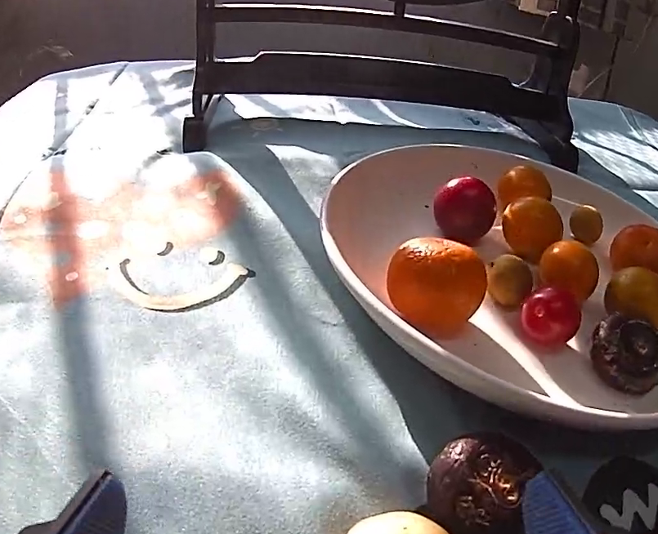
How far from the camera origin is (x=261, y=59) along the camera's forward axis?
1.417ft

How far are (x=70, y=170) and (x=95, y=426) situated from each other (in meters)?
0.225

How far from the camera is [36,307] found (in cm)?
22.2

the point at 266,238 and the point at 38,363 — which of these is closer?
the point at 38,363

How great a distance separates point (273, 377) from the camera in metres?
0.211

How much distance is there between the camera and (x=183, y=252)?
27.2cm

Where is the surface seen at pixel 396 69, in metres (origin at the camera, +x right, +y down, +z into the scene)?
(0.064, -0.188, 0.450)

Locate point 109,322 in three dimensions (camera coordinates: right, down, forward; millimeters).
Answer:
(-104, 24, 223)

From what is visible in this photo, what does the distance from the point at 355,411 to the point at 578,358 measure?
11.9 cm

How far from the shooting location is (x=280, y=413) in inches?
7.72

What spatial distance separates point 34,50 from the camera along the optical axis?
0.906m

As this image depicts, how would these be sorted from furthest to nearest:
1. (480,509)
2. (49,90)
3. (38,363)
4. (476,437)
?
(49,90) → (38,363) → (476,437) → (480,509)

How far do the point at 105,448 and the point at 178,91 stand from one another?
43.5 centimetres

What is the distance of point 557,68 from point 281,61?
27.1 centimetres

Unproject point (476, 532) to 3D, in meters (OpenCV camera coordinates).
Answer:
(0.050, 0.088, 0.146)

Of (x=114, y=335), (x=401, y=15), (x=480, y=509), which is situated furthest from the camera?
(x=401, y=15)

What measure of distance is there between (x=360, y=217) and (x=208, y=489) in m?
0.178

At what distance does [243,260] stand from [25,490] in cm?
16.7

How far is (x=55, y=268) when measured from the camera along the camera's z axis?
0.806 feet

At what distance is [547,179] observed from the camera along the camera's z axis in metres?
0.360

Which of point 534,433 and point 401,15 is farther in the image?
point 401,15

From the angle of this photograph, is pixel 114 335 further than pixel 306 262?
No

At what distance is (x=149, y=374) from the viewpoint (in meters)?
0.203
